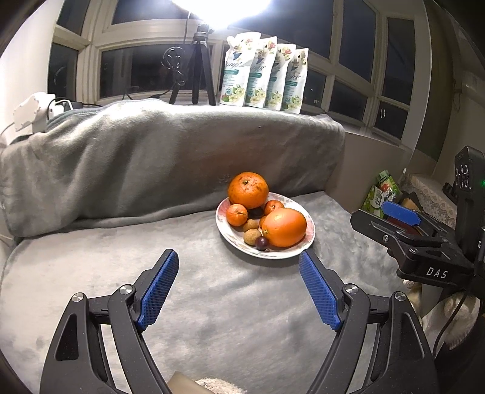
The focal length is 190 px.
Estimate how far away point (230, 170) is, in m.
0.35
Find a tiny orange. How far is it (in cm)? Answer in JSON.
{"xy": [236, 215], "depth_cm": 30.7}
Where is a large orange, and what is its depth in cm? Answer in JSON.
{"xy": [248, 189], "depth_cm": 32.0}
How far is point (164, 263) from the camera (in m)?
0.10
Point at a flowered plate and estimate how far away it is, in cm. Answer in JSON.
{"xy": [233, 234], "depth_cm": 30.1}
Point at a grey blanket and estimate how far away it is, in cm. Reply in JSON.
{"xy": [123, 163], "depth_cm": 26.1}
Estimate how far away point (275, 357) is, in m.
0.15
